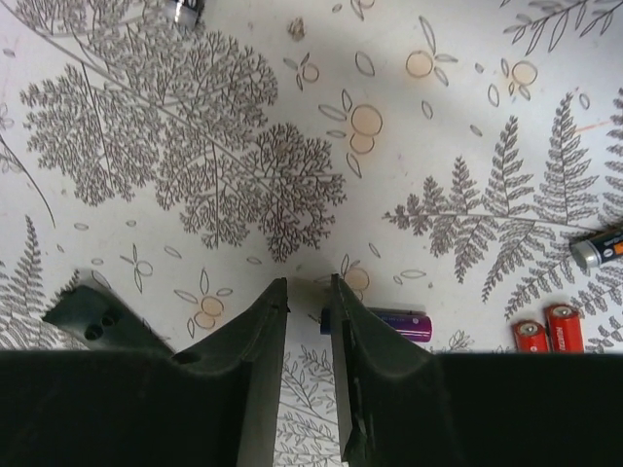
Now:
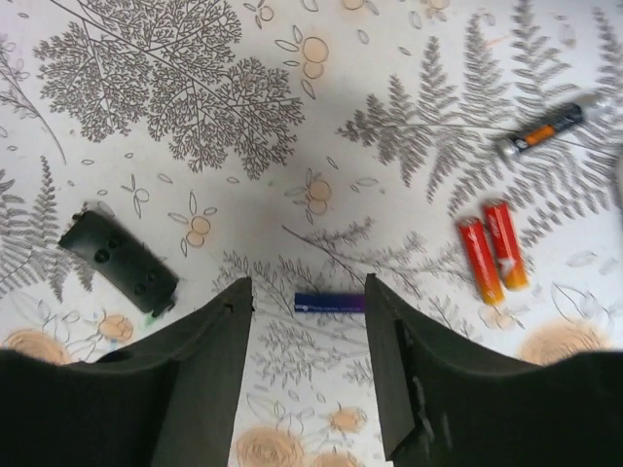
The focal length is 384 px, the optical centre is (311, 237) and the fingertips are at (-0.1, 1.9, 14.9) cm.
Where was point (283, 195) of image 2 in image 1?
[313, 281]
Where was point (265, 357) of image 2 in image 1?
[276, 447]
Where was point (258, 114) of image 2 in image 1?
[290, 189]
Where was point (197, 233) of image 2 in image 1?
[207, 315]
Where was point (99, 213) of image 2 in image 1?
[93, 286]
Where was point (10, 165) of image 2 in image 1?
out of view
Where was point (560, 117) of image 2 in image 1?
out of view
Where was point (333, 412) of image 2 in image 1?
out of view
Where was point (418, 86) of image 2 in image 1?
[486, 171]
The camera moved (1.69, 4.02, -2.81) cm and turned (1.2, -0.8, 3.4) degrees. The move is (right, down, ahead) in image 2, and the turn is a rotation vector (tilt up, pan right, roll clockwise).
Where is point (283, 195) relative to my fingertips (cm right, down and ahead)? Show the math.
Same point in image 1: (313, 281)
Lens distortion: small
With the camera's turn undone = (313, 281) rotated by (-1.2, 0.8, -3.4) degrees = (321, 289)
Disparity in y = 289 - 195 = 94 px
Pixels from centre = 289 - 237 = 52 px
Depth = (focal length * move down - pixels from centre * move ahead) / disparity = (384 * 4.02 - 52 * (-2.81)) / 94 = (1543.68 - (-146.12)) / 94 = 1689.8 / 94 = 18.0 cm
Right of the camera = (x - centre x) * depth / focal length = (283 - 311) * 18.0 / 384 = -1.3 cm
Down from the camera = (y - centre y) * depth / focal length = (195 - 237) * 18.0 / 384 = -2.0 cm
From the fingertips = (right, down, depth) - fingertips = (-1.3, -2.0, 18.0) - (-0.1, 1.9, 14.9) = (-1.2, -3.9, 3.1) cm
Between the fingers? no
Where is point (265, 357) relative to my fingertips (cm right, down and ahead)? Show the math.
Same point in image 1: (276, 447)
Lens distortion: small
With the camera's turn undone = (276, 447) rotated by (-1.2, 0.8, -3.4) degrees = (294, 459)
Disparity in y = 459 - 357 = 102 px
Pixels from centre = 459 - 237 = 222 px
Depth = (focal length * move down - pixels from centre * move ahead) / disparity = (384 * 4.02 - 222 * (-2.81)) / 102 = (1543.68 - (-623.82)) / 102 = 2167.5 / 102 = 21.2 cm
Right of the camera = (x - centre x) * depth / focal length = (265 - 311) * 21.2 / 384 = -2.5 cm
Down from the camera = (y - centre y) * depth / focal length = (357 - 237) * 21.2 / 384 = 6.6 cm
From the fingertips = (right, down, depth) - fingertips = (-2.5, 6.6, 21.2) - (-0.1, 1.9, 14.9) = (-2.4, 4.7, 6.3) cm
Between the fingers? no
